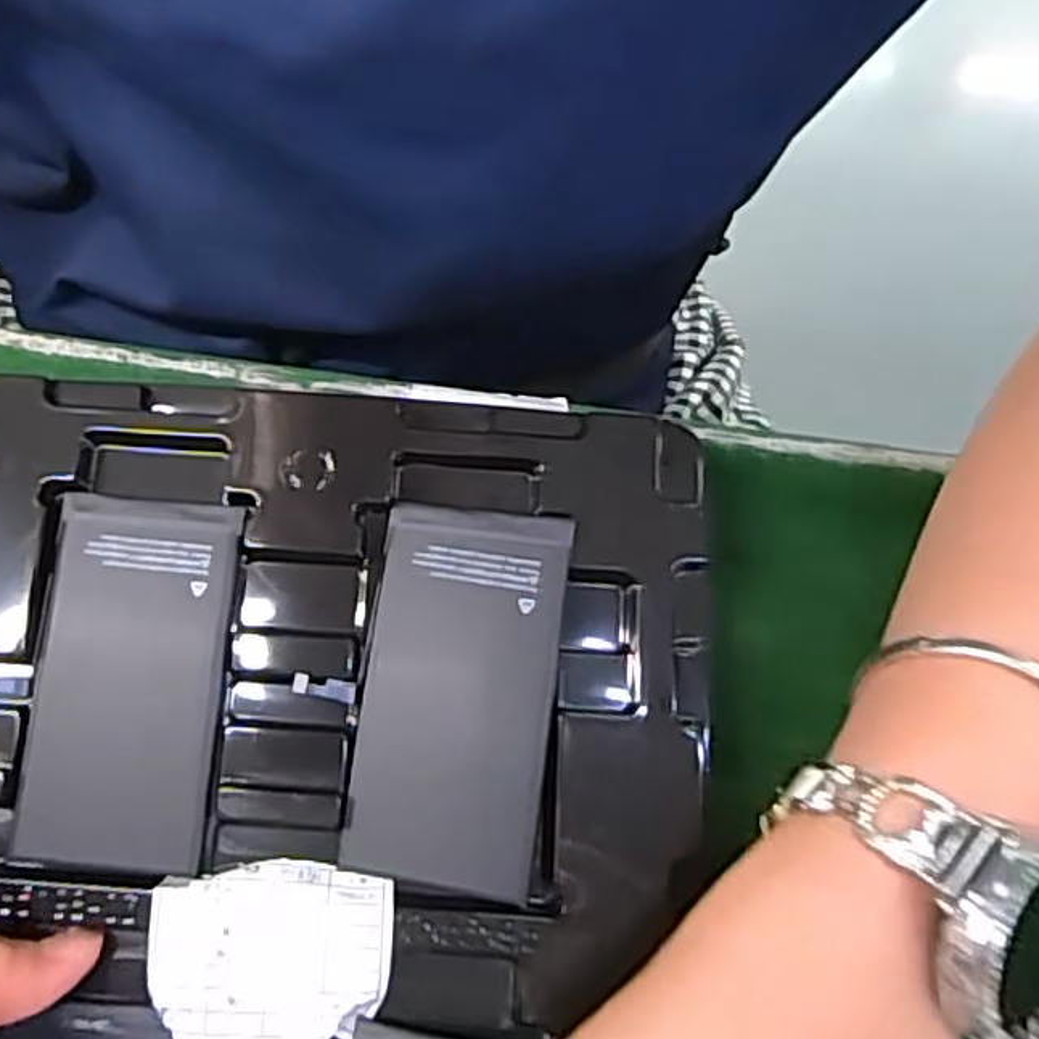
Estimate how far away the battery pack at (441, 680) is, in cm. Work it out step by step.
Edge pixels: (488, 511), (436, 893)
Real span ≈ 10.2 cm
Span in the image = √((488 - 436)² + (893 - 511)²) = 386 px
Focal length ≈ 980 px
Depth = focal length · real span / span in the image = 980 · 10.2 / 386 = 25.9 cm
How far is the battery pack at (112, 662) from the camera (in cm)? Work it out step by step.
Edge pixels: (148, 501), (102, 874)
Real span ≈ 10.2 cm
Span in the image = √((148 - 102)² + (874 - 501)²) = 376 px
Depth = focal length · real span / span in the image = 980 · 10.2 / 376 = 26.6 cm
